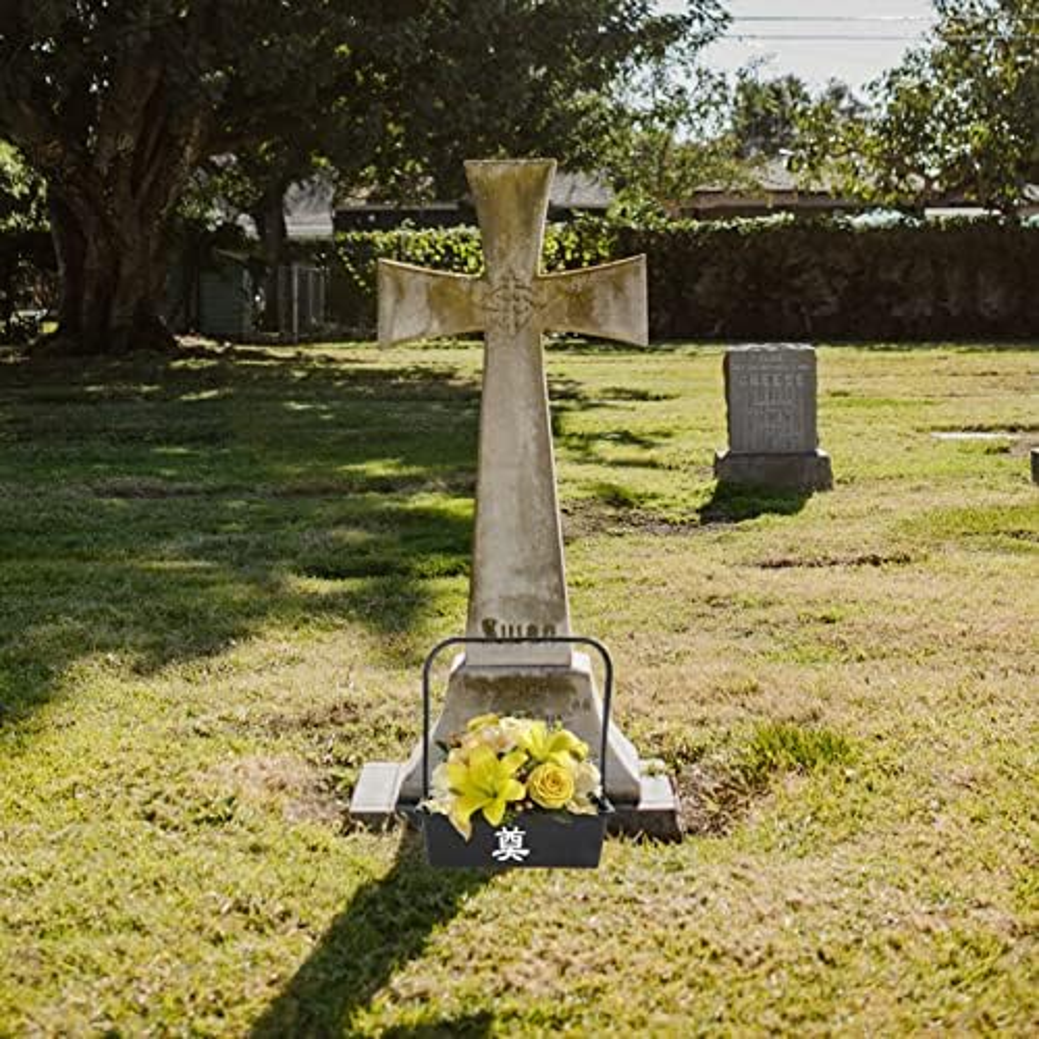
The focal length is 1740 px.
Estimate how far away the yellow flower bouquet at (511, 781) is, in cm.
390.8
